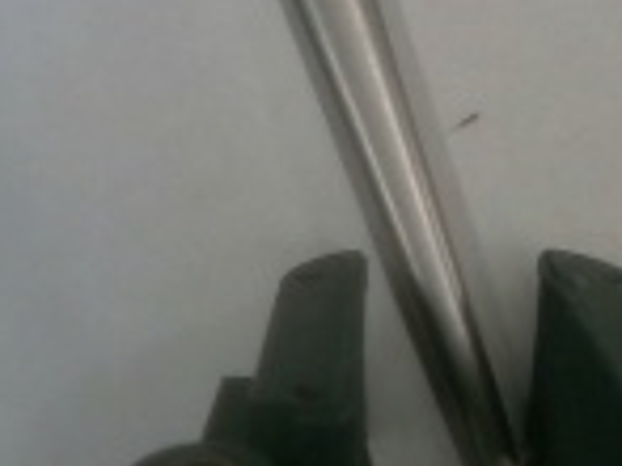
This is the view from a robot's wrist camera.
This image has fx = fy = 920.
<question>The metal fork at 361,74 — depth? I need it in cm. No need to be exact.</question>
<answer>The metal fork at 361,74 appears at a camera distance of 11 centimeters.</answer>
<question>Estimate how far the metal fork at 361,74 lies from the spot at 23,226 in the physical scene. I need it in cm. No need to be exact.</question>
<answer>As the crow flies, the spot at 23,226 to the metal fork at 361,74 is 5 centimeters.</answer>
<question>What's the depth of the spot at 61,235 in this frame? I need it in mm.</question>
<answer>The spot at 61,235 is at a depth of 118 millimeters.</answer>
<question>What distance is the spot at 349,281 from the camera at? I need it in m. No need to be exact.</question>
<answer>The spot at 349,281 has a depth from the camera of 0.09 meters.</answer>
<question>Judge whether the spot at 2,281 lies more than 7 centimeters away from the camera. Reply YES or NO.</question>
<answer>YES</answer>
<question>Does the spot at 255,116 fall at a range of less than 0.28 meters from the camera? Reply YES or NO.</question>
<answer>YES</answer>
